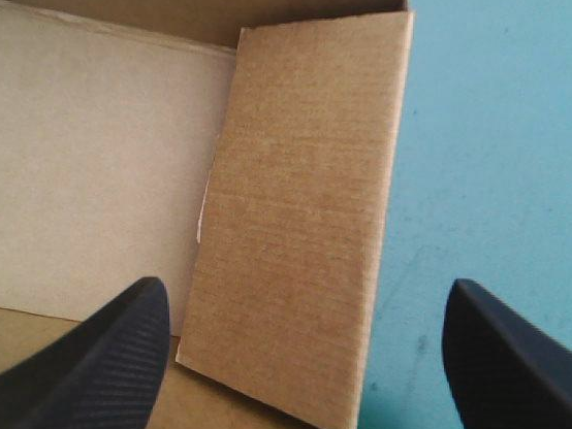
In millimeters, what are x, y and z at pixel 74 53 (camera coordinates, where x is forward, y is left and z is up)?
(314, 130, 100)

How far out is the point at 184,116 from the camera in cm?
31.7

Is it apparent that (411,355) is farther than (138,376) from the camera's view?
Yes

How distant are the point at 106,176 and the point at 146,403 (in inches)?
8.79

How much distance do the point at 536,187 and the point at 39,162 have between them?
0.313 m

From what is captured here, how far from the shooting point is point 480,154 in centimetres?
33.3

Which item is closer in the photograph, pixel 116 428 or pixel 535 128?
pixel 116 428

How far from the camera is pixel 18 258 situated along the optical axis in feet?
0.994

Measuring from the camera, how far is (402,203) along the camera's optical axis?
326 millimetres

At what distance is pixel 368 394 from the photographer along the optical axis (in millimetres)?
315

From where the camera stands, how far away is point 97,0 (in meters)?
0.284

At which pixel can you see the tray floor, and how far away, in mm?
(85, 163), 310 mm

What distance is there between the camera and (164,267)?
0.310 m

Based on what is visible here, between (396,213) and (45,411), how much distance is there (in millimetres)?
276

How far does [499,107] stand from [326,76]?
170 millimetres

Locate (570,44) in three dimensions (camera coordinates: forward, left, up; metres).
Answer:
(0.345, -0.198, 0.118)

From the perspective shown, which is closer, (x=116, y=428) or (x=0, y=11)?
(x=116, y=428)

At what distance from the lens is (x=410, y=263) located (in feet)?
1.061
